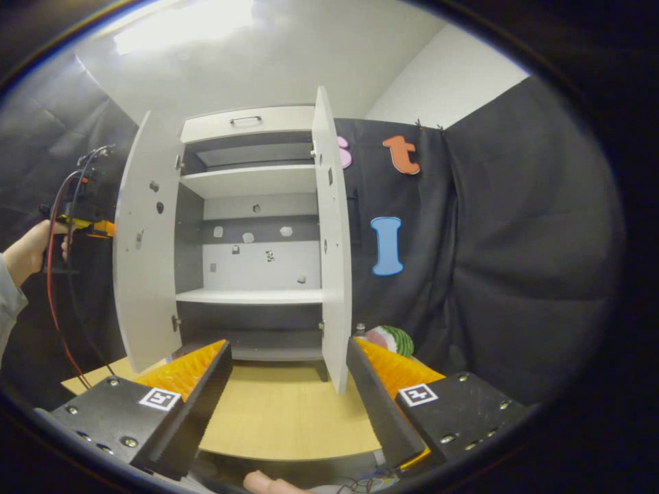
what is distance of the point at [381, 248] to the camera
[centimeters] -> 111.8 centimeters.
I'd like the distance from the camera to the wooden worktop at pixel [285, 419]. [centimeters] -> 40.4 centimeters.
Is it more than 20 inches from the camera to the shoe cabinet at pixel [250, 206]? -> Yep.
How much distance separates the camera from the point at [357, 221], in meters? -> 1.106 meters.
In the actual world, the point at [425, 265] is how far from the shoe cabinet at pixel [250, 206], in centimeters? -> 96.3 centimeters.
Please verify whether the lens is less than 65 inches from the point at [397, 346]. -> Yep.
